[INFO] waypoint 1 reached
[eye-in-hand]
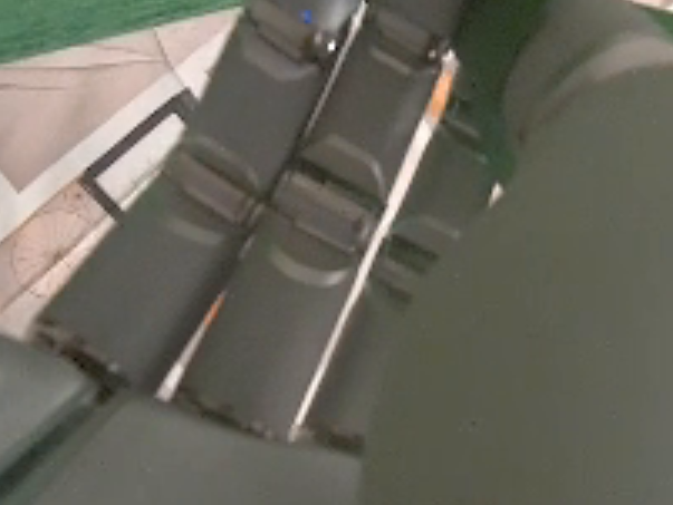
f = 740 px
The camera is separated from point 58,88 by 59.4 centimeters.
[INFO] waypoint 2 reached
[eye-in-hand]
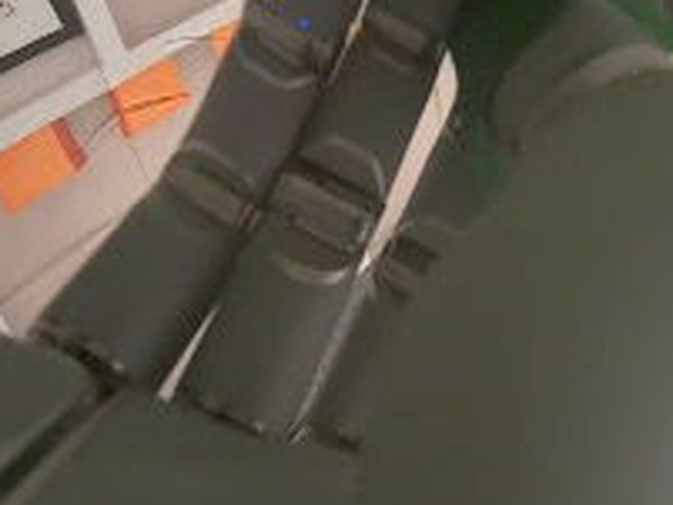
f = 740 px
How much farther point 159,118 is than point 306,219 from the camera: 51.3 centimeters.
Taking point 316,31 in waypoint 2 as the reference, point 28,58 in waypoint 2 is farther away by 42.9 centimeters.
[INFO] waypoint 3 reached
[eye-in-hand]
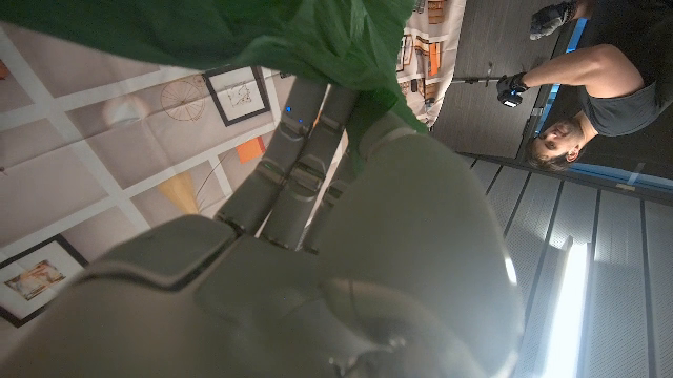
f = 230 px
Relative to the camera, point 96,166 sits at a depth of 35.8 centimeters.
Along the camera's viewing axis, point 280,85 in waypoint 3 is 52.2 centimeters out.
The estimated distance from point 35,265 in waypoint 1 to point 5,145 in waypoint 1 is 8.4 centimeters.
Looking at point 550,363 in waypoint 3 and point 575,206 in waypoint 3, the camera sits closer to point 550,363 in waypoint 3.
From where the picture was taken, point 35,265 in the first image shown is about 59.8 centimeters away.
